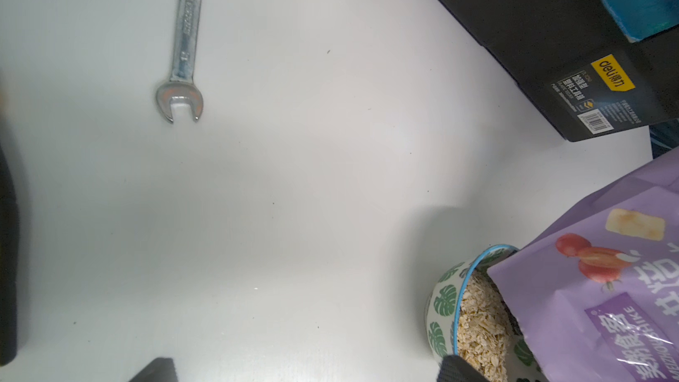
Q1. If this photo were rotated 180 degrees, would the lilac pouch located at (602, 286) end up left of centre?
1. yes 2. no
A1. 1

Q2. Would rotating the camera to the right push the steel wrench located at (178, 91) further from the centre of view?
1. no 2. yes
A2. 2

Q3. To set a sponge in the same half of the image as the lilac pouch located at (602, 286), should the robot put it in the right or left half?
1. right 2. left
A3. 1

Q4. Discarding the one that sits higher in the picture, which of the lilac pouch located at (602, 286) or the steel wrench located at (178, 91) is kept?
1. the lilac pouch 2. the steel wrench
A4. 1

